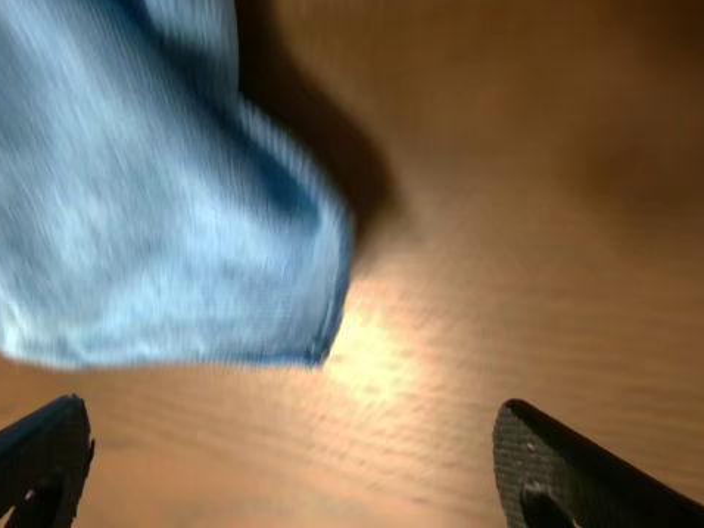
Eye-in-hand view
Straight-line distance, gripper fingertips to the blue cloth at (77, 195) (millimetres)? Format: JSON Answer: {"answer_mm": 112}
